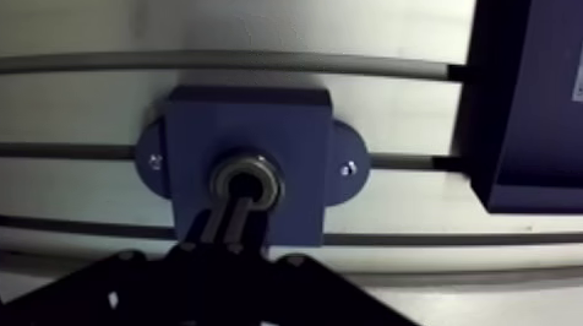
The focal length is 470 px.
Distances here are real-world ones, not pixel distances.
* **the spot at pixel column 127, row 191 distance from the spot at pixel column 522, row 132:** 22 centimetres.
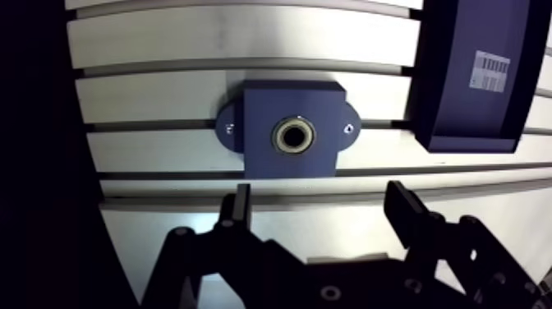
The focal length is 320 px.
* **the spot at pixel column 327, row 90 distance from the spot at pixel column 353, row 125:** 5 centimetres.
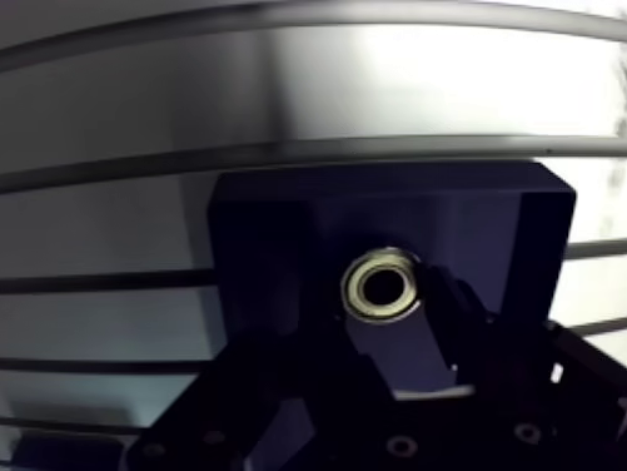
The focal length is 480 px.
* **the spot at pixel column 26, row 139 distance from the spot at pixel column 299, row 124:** 11 centimetres.
